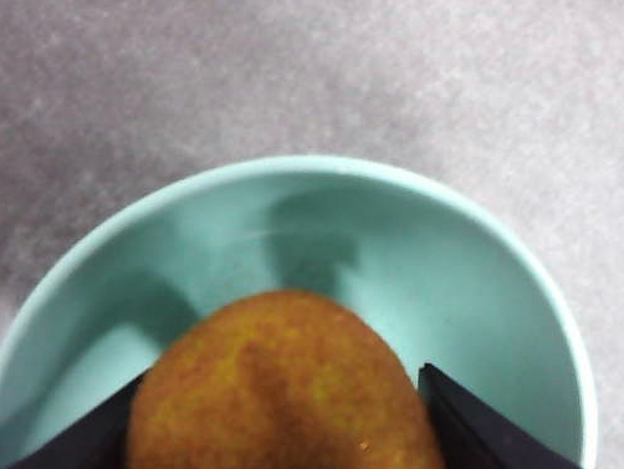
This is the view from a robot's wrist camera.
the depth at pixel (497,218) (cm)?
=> 17 cm.
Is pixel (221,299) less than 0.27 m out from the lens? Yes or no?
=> Yes.
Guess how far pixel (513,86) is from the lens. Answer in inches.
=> 6 in.
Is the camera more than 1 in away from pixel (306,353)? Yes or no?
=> Yes.
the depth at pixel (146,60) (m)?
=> 0.15 m.
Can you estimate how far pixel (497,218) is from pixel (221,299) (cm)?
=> 8 cm.
